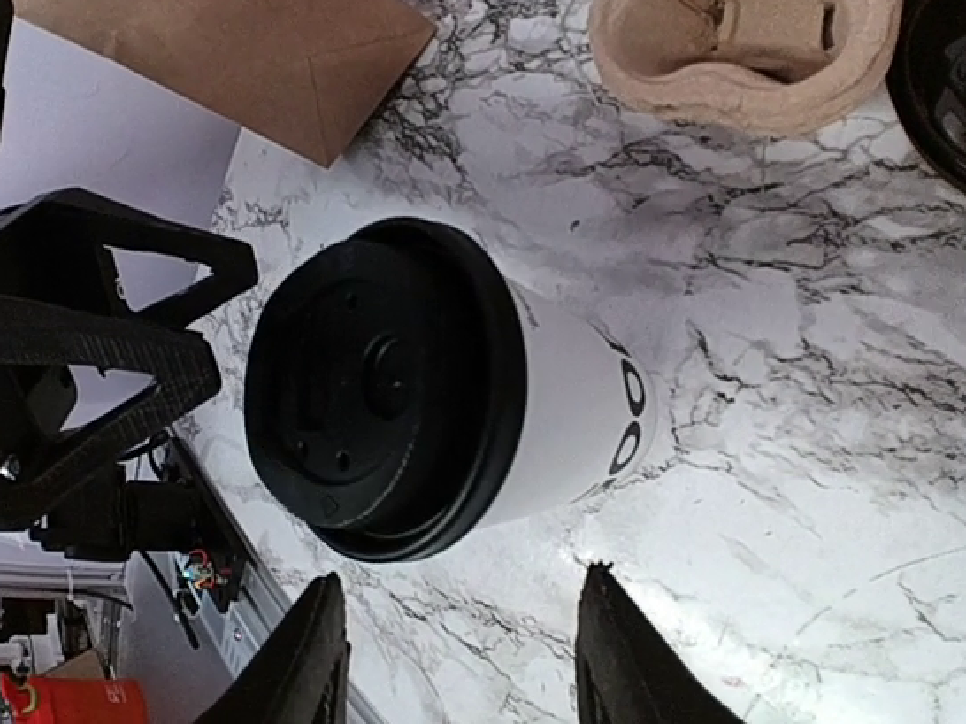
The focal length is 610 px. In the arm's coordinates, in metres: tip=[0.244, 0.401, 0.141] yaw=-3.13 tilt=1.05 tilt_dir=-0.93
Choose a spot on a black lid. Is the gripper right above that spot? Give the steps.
Black lid: at (388, 374)
Spot straight below the gripper: (734, 532)
Error right in the image ≈ -0.029 m
Error up in the image ≈ 0.045 m
Image right, in the arm's axes = (cos(yaw), sin(yaw)) = (cos(-3.13), sin(-3.13)) = (-1.000, -0.012)
Image up, in the arm's axes = (-sin(yaw), cos(yaw)) = (0.012, -1.000)
Move = error right × image right + error up × image up = -0.029 × (-1.000, -0.012) + 0.045 × (0.012, -1.000) = (0.030, -0.045) m
New position = tip + move = (0.244, 0.401) + (0.030, -0.045) = (0.274, 0.356) m
Distance to move = √(0.030² + (-0.045)²) = 0.054 m
Lined up (within 0.02 m)? 0.054 ≥ 0.02, so no
